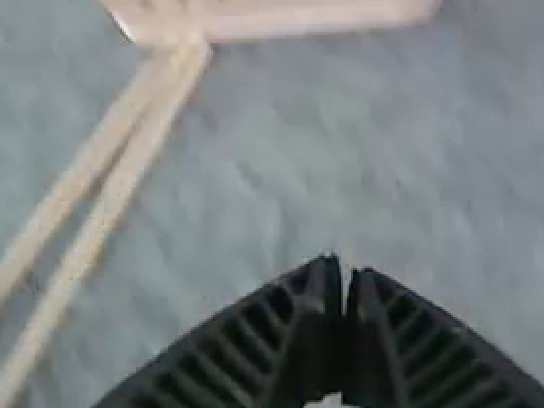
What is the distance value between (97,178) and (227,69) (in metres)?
0.074

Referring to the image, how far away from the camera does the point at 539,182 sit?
33.2cm

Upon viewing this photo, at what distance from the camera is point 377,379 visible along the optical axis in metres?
0.114

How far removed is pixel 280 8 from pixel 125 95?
8.8cm

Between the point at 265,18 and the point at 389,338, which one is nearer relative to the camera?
the point at 389,338

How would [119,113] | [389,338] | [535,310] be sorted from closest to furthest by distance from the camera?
[389,338] → [535,310] → [119,113]

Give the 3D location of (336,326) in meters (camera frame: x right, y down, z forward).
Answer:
(0.009, 0.017, 0.128)

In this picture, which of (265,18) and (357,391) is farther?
(265,18)

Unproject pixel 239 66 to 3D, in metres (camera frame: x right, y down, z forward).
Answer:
(-0.014, -0.060, 0.390)

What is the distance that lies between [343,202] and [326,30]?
0.075 m

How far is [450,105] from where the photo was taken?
35.2cm

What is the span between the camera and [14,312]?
402 millimetres

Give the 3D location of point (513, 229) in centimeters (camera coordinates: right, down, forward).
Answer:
(9.2, 1.0, 33.2)

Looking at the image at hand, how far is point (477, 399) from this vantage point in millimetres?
101

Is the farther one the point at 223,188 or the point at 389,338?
the point at 223,188

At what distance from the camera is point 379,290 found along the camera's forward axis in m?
0.126

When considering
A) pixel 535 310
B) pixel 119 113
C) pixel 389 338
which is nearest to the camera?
pixel 389 338

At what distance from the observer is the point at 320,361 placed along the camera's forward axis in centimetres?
12.4

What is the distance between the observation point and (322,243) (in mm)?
359

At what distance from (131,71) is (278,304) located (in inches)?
11.94

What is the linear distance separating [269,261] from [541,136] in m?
0.120

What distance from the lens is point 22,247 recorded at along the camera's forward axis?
1.339 feet

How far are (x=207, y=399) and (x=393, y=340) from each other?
0.025 metres
